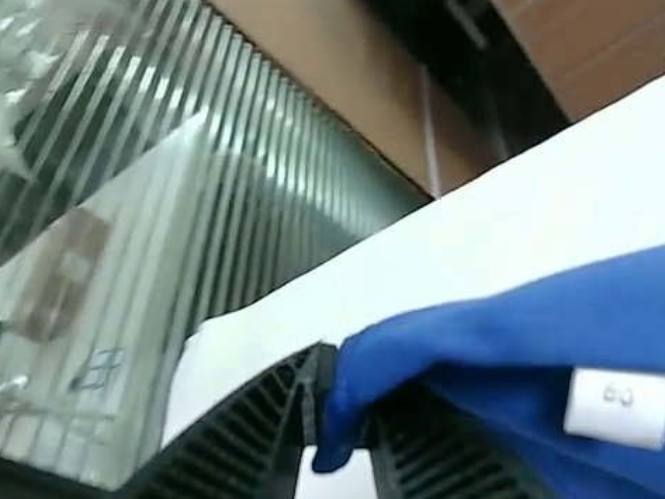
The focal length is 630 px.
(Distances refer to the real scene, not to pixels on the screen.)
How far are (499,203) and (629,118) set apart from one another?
110mm

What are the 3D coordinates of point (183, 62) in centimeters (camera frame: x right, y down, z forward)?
(-23.0, -29.0, 101.6)

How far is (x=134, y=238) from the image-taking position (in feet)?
2.635

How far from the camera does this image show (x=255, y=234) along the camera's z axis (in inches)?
38.00

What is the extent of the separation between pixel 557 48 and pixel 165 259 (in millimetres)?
874

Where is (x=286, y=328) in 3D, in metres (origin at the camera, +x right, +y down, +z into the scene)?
(-0.042, 0.072, 0.583)

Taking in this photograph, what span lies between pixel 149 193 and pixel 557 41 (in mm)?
838

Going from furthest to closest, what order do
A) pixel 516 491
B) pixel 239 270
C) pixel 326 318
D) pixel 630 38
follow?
pixel 630 38 → pixel 239 270 → pixel 326 318 → pixel 516 491

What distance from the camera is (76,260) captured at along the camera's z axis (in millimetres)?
733

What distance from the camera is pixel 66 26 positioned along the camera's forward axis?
872 millimetres

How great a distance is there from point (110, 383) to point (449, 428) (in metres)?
0.651

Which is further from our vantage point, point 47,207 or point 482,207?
point 47,207

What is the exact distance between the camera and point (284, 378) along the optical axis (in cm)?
12.1

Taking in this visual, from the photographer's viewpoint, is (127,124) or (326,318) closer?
(326,318)

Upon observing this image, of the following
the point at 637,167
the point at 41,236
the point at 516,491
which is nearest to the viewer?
the point at 516,491

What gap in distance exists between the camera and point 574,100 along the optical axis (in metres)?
1.315

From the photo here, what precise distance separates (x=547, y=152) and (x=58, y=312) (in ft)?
1.699

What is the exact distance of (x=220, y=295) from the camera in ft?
2.808

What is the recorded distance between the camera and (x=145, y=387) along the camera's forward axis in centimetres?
72.4

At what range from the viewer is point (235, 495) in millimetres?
89

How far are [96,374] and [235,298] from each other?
0.229 meters

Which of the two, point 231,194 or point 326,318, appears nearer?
point 326,318

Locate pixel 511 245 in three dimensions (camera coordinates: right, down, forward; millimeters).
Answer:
(131, -3, 459)
